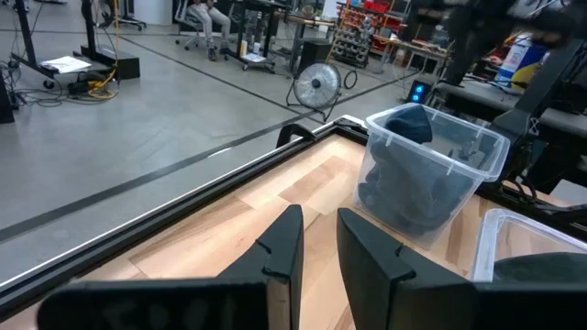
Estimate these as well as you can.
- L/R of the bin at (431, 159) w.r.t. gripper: right
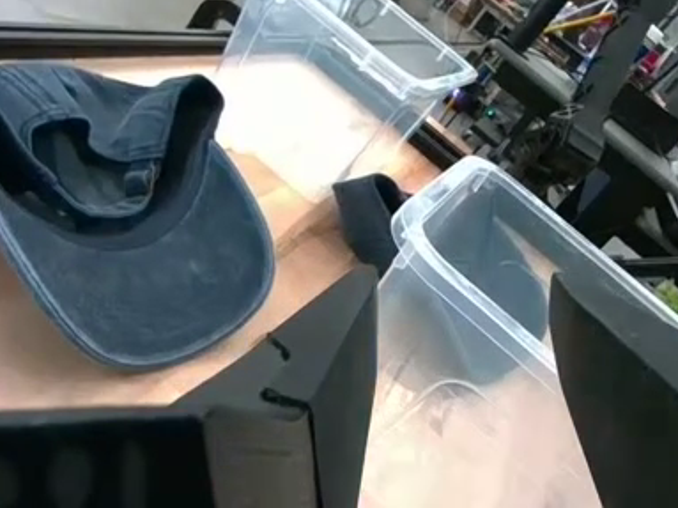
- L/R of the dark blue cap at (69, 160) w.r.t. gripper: left
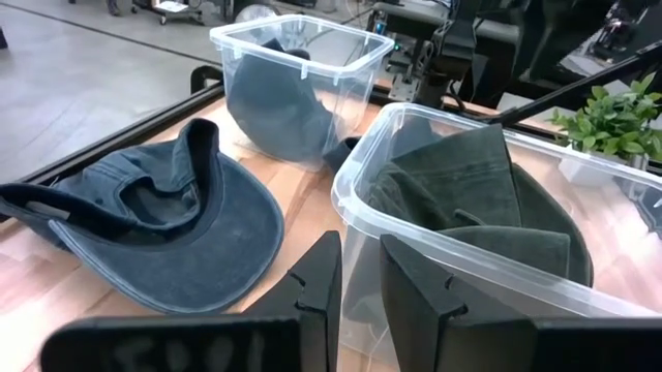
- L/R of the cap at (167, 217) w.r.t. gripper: left
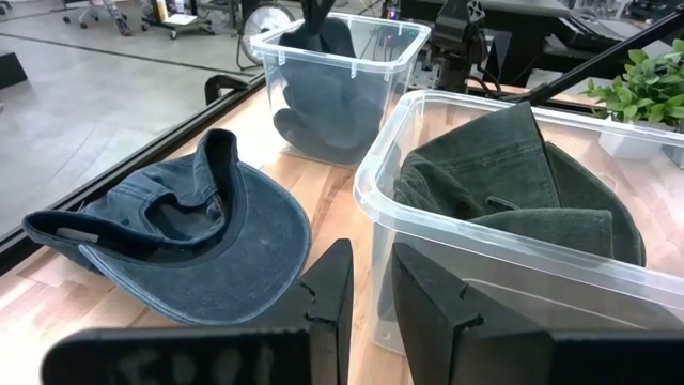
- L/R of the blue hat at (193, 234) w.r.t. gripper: left
